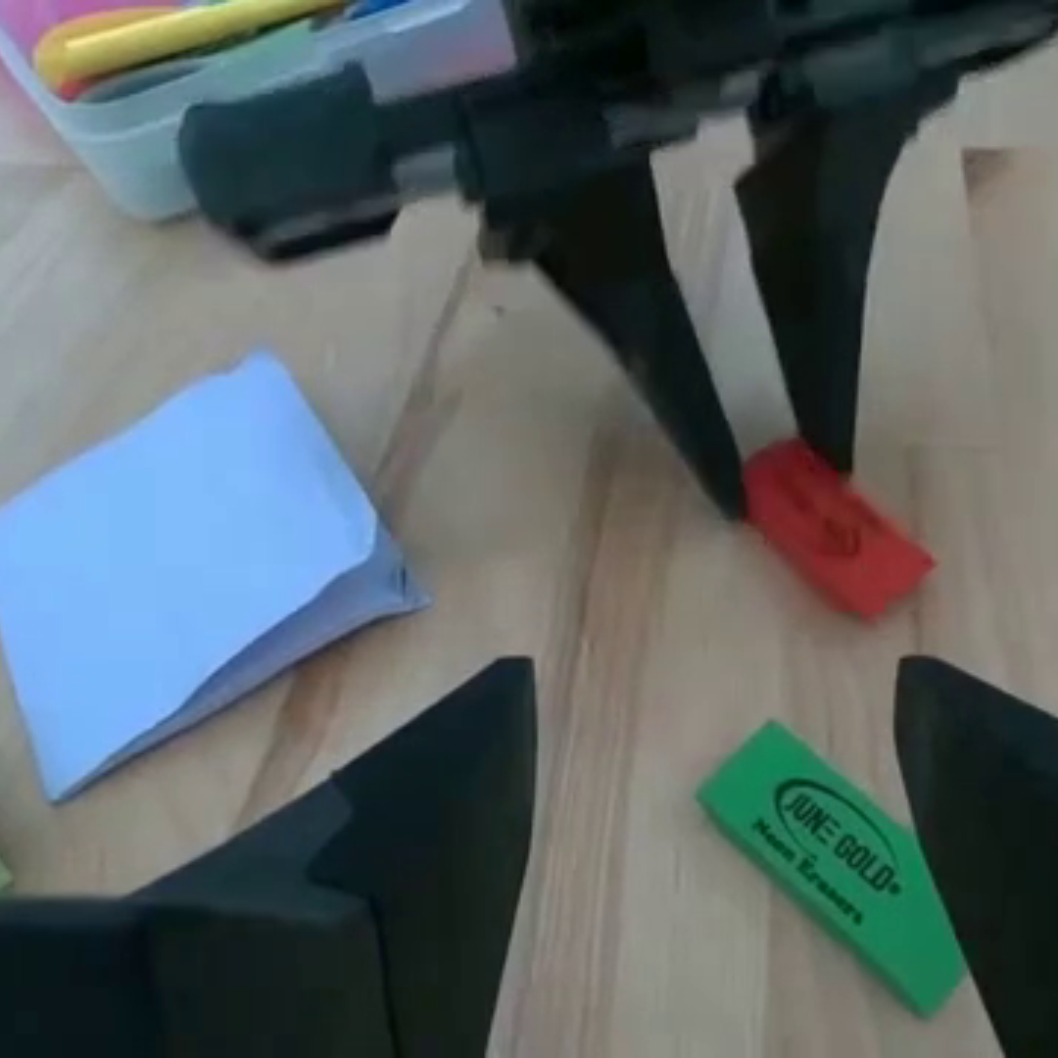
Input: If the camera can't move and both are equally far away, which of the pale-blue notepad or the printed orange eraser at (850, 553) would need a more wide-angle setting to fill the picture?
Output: the pale-blue notepad
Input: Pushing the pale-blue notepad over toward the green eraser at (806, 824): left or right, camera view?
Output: right
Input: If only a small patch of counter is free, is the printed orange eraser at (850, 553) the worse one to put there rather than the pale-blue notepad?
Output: no
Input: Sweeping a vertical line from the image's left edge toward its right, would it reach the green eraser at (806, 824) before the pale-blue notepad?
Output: no
